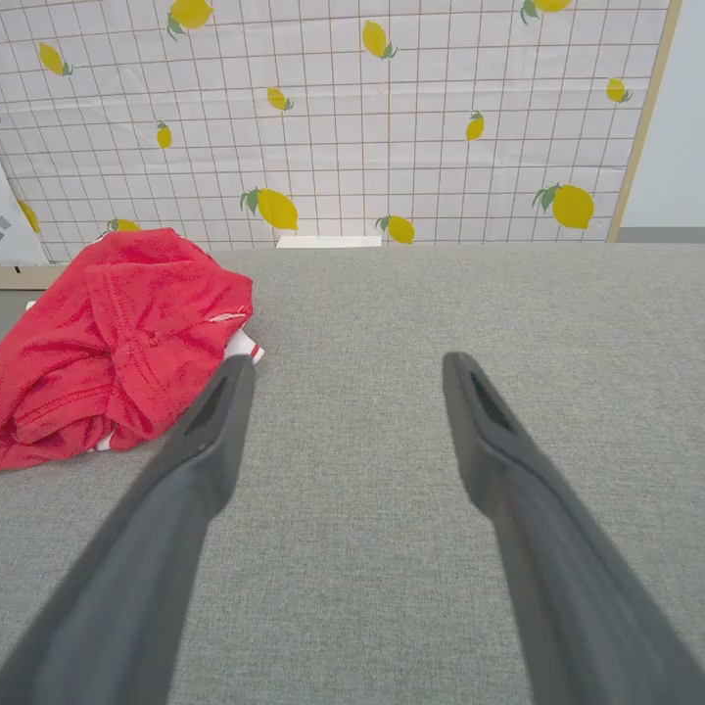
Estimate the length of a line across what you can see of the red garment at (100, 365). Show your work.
True span ≈ 17.4 cm
Edge pixels: (14, 467), (201, 249)
Apparent span = √((201 - 14)² + (467 - 249)²) = 287 px
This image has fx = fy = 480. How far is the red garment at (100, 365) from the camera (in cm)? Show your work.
Depth = focal length · true span / apparent span = 480 · 17.4 / 287 = 29.1 cm
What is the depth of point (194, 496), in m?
0.08
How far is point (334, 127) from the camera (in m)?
0.88
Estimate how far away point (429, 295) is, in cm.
39.3
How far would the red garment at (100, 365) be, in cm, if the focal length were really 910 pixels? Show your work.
Depth = focal length · true span / apparent span = 910 · 17.4 / 287 = 55.2 cm
